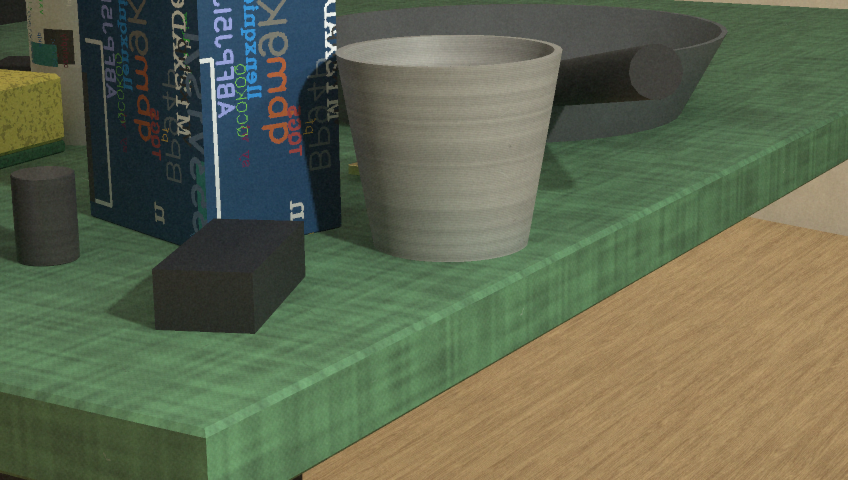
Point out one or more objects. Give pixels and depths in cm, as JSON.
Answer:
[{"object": "block", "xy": [229, 276], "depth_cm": 55.5}]

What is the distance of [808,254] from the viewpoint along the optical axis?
419.7 cm

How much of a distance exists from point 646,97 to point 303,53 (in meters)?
0.135

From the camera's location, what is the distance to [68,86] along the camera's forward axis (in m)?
0.863

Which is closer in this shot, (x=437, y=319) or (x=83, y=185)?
(x=437, y=319)

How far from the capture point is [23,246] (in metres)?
0.644

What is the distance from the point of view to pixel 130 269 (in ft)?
2.093

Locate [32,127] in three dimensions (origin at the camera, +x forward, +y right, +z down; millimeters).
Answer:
(831, -191, -55)

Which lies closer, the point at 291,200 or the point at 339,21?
the point at 291,200

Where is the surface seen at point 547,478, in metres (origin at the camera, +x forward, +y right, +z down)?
(2.843, 0.206, 0.399)

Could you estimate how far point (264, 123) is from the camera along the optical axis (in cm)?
66.0

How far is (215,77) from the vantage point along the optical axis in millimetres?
641

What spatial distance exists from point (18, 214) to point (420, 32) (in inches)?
17.34

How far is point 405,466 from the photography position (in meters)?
2.903

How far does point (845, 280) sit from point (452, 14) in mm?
3085

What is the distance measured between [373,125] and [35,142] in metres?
0.265

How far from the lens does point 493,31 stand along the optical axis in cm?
104.9

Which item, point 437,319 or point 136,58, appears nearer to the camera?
point 437,319
